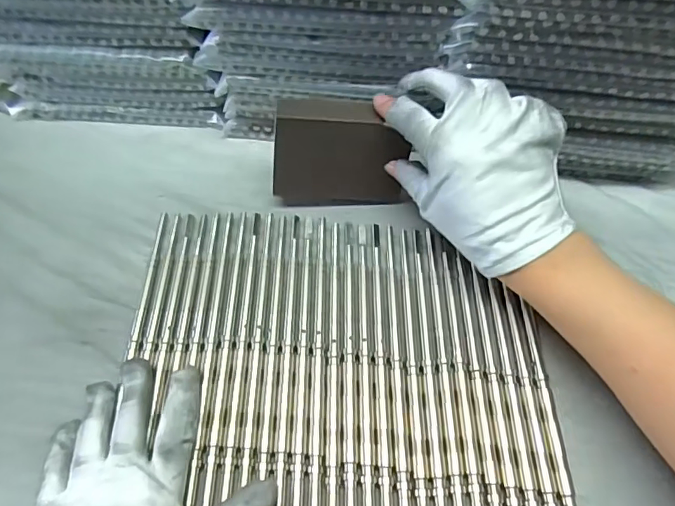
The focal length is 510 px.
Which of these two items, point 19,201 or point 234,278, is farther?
point 19,201

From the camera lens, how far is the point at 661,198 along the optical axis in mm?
397

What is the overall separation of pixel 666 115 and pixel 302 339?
0.949 feet

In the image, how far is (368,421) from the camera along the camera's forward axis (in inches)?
11.95

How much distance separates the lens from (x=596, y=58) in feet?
1.048

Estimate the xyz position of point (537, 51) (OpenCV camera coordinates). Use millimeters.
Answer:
(128, -128, 325)

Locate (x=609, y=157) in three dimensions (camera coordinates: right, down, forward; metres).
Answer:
(0.205, -0.072, 0.383)

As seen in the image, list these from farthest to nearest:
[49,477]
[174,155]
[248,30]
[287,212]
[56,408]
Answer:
[174,155]
[287,212]
[248,30]
[56,408]
[49,477]

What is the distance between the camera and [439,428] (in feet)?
0.986

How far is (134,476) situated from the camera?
0.263 metres

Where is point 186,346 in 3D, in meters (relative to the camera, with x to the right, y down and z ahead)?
(-0.098, 0.061, 0.329)

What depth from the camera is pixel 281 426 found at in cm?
30.1

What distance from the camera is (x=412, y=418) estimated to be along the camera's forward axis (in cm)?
30.4

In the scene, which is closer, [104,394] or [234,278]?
[104,394]

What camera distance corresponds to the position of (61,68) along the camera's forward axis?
1.345 ft

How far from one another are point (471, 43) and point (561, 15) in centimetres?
5.4

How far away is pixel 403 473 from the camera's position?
287 millimetres

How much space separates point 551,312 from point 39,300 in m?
0.335

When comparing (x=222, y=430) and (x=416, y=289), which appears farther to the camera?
(x=416, y=289)

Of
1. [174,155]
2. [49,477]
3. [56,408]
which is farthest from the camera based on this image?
[174,155]

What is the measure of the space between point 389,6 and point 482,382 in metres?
0.246

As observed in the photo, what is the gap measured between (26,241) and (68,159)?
0.092 meters

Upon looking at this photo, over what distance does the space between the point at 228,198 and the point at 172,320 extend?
0.110 m
